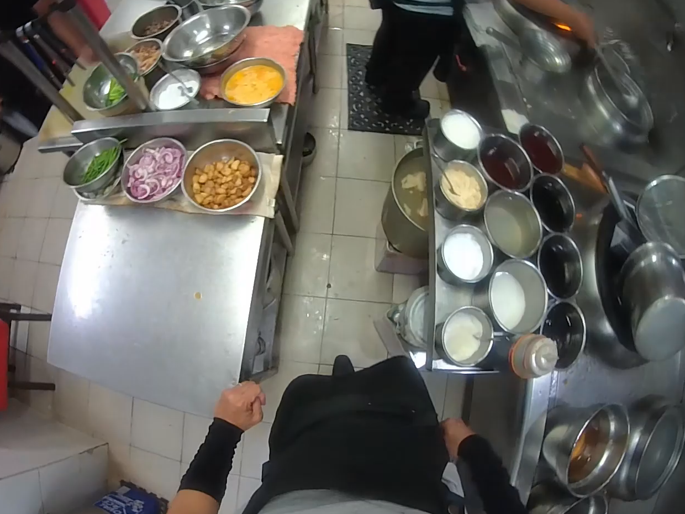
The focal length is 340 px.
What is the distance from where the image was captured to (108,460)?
1296 mm

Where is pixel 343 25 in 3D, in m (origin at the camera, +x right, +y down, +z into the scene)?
(0.081, -1.739, 2.147)

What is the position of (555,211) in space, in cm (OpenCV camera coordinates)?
(58.2, -11.9, 78.3)

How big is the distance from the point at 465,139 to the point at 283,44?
0.604 meters

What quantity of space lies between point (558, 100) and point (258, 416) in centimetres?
140.8

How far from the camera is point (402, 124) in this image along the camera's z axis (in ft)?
5.902

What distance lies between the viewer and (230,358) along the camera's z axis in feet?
2.119

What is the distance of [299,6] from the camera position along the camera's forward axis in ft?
3.031

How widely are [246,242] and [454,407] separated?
1276 millimetres

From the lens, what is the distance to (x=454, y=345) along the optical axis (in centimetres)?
67.8

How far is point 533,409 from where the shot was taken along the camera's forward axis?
27.49 inches

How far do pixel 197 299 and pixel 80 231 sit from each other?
1.374 ft

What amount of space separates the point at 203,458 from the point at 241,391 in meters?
0.151

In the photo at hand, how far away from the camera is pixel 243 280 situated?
26.96 inches

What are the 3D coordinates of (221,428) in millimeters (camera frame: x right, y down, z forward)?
(-221, 334, 566)

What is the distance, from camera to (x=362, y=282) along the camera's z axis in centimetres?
162.1

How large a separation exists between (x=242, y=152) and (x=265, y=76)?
24.1 cm

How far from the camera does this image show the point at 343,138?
1.830 metres
